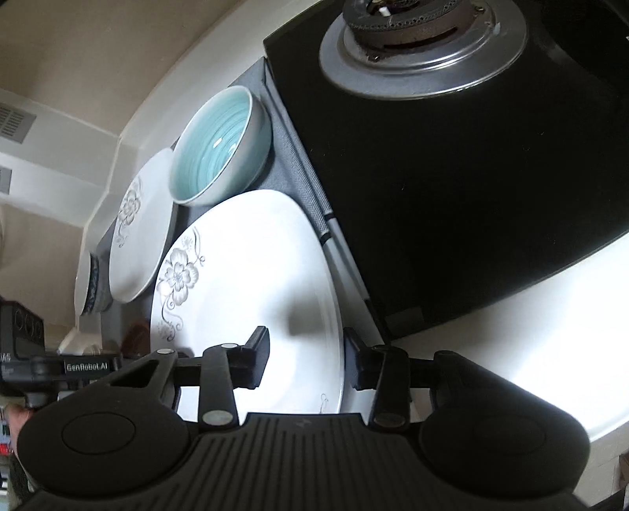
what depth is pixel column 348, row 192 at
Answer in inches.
Approx. 7.5 in
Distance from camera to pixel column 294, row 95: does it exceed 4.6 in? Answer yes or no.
Yes
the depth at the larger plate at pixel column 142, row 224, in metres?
Approx. 0.383 m
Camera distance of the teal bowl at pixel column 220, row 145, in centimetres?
Approx. 27.6 cm
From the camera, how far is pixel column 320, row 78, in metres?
Approx. 0.234 m
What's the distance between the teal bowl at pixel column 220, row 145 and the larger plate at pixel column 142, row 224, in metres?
Approx. 0.195 m
